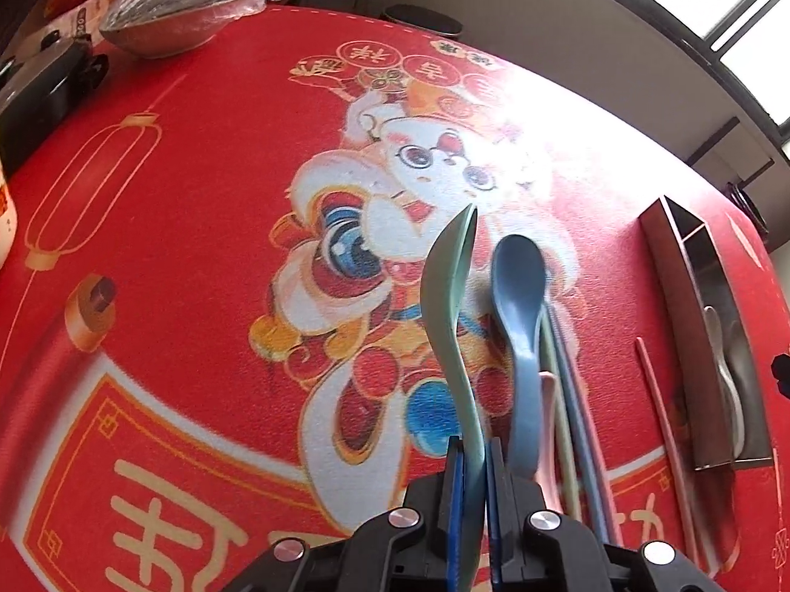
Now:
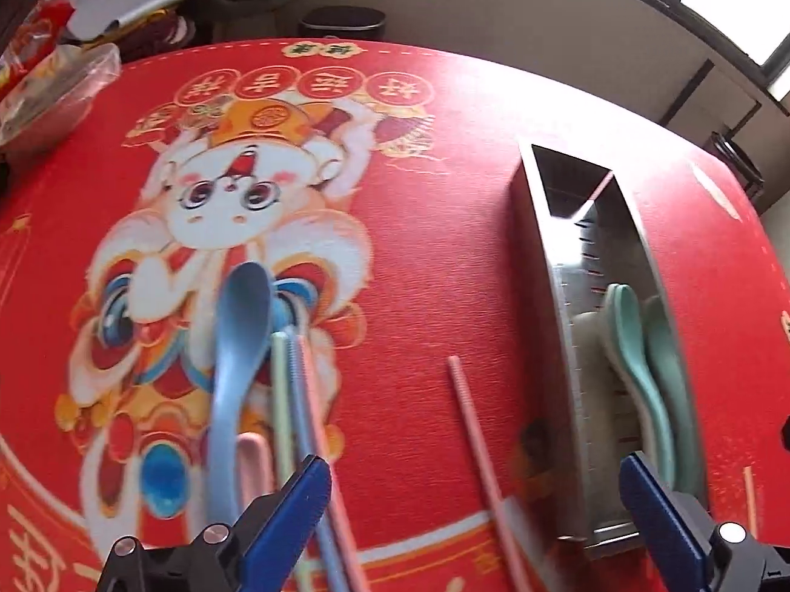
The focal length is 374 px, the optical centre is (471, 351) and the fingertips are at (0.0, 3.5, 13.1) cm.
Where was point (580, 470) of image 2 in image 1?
[724, 415]
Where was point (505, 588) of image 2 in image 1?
[673, 503]
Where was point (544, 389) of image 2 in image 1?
[682, 368]
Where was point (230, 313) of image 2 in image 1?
[511, 275]
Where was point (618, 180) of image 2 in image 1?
[708, 231]
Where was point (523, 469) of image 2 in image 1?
[676, 420]
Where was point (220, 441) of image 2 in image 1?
[528, 378]
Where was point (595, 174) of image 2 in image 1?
[694, 224]
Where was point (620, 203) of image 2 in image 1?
[711, 249]
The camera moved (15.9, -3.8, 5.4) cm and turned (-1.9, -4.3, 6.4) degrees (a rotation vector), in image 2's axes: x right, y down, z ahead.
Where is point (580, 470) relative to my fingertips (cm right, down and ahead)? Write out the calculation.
In image 1: (724, 415)
Lens distortion: too large to triangulate
Depth by eye ≈ 16.3 cm
Right of the camera ≈ 5.0 cm
Down from the camera ≈ 5.6 cm
From the fingertips = (right, down, depth) - fingertips = (5.0, 5.6, 16.3) - (0.0, 3.5, 13.1) = (5.0, 2.1, 3.2) cm
Is that point where the fingertips would close? no
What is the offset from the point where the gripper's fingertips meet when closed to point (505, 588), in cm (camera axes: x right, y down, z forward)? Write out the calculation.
In image 1: (673, 503)
Lens distortion: too large to triangulate
Depth by eye ≈ 16.7 cm
Right of the camera ≈ 1.8 cm
Down from the camera ≈ 12.4 cm
From the fingertips = (right, down, depth) - fingertips = (1.8, 12.4, 16.7) - (0.0, 3.5, 13.1) = (1.8, 8.9, 3.6) cm
Is that point where the fingertips would close? no
